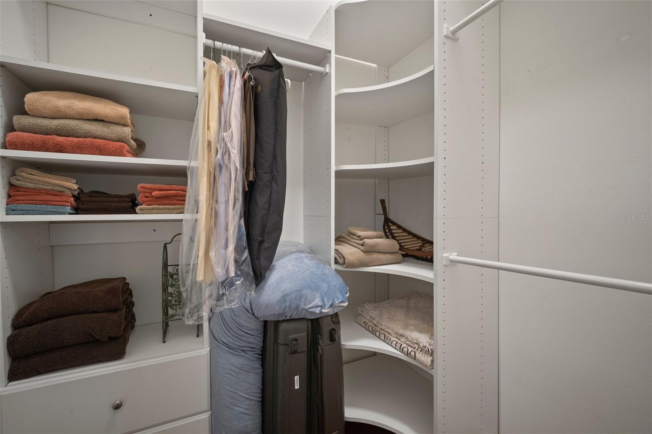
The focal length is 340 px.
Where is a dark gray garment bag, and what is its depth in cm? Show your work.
Location: (266, 165)
Edge pixels: (256, 284), (270, 49)
Size in pixels = sqrt((270 - 256)**2 + (284 - 49)**2) = 235 px
Real size ~ 88.8 cm
Distance from the camera = focal length * real size / size in pixels = 340 * 88.8 / 235 = 128.5 cm
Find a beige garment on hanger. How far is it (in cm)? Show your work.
Location: (207, 168)
Edge pixels: (203, 281), (210, 60)
Size in pixels = sqrt((210 - 203)**2 + (281 - 60)**2) = 221 px
Real size ~ 79.9 cm
Distance from the camera = focal length * real size / size in pixels = 340 * 79.9 / 221 = 122.9 cm
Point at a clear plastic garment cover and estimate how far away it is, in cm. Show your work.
Location: (214, 200)
Edge pixels: (205, 320), (222, 56)
Size in pixels = sqrt((222 - 205)**2 + (320 - 56)**2) = 265 px
Real size ~ 96.3 cm
Distance from the camera = focal length * real size / size in pixels = 340 * 96.3 / 265 = 123.6 cm
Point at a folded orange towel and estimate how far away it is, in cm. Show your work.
Location: (67, 145)
Edge pixels: (6, 140), (133, 152)
Size in pixels = sqrt((133 - 6)**2 + (152 - 140)**2) = 128 px
Real size ~ 44.7 cm
Distance from the camera = focal length * real size / size in pixels = 340 * 44.7 / 128 = 118.7 cm
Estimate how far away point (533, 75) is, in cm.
130.1
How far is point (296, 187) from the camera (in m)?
1.935
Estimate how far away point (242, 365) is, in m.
1.257
